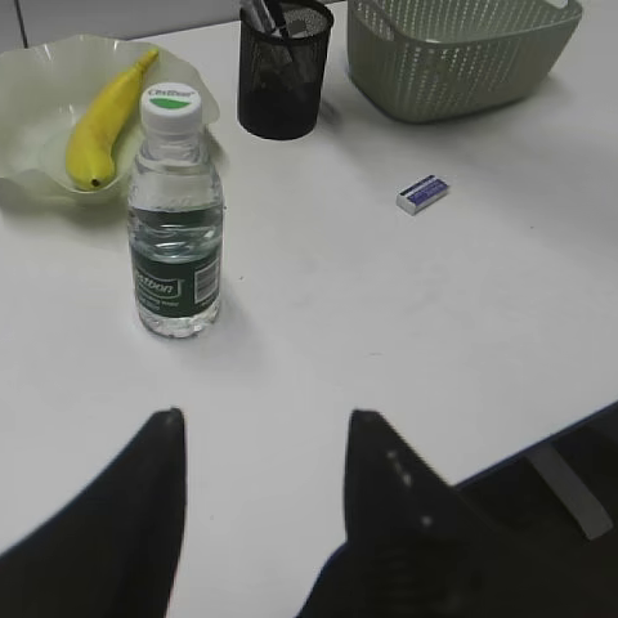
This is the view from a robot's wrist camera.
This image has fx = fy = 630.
Question: With x increasing rightward, is the step dx from the bottle at [175, 198] to the image centre positive? Answer in JSON.
Answer: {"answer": "yes"}

Question: Should someone push the banana leftward, as the camera sees it, to bring it within the gripper's reach? Answer in JSON.
Answer: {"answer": "no"}

